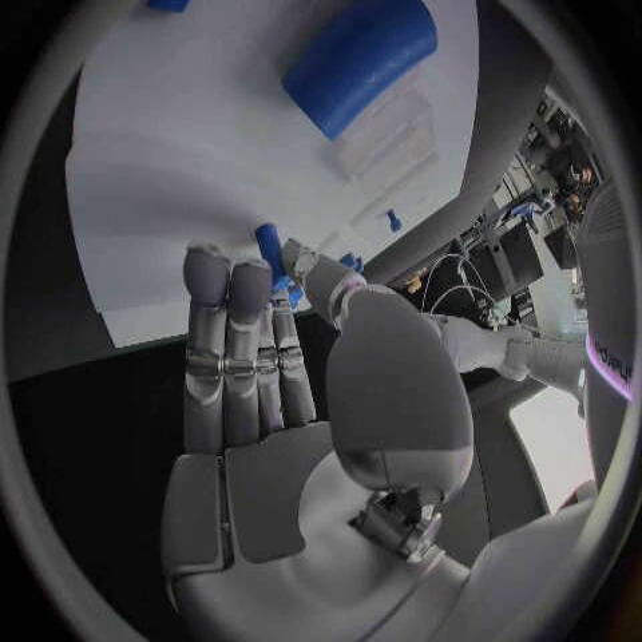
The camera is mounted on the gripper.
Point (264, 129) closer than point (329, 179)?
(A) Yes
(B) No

(A) Yes

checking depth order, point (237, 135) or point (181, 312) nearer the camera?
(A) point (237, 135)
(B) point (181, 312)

(A) point (237, 135)

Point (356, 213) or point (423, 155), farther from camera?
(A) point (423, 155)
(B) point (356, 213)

(B) point (356, 213)

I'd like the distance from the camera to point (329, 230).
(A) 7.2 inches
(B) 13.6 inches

(A) 7.2 inches

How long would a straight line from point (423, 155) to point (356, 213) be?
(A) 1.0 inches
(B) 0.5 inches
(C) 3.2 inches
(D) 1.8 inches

(C) 3.2 inches

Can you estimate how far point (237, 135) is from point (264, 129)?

0.5 inches

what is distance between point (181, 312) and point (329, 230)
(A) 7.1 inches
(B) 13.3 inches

(A) 7.1 inches

